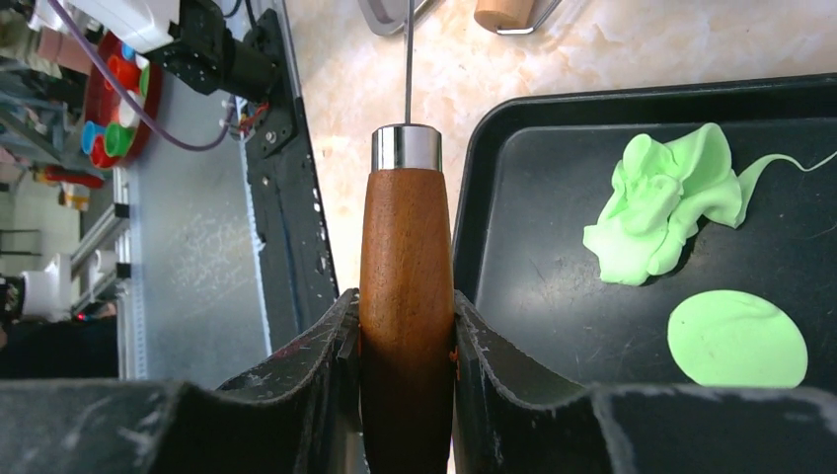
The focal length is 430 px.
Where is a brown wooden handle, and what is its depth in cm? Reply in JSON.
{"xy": [405, 257], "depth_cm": 10.4}
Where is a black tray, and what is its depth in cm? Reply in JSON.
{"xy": [588, 325], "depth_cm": 28.2}
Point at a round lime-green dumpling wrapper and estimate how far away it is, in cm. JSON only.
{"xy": [736, 343], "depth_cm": 22.8}
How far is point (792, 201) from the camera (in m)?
0.22
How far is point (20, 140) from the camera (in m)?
2.87
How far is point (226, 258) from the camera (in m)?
0.57
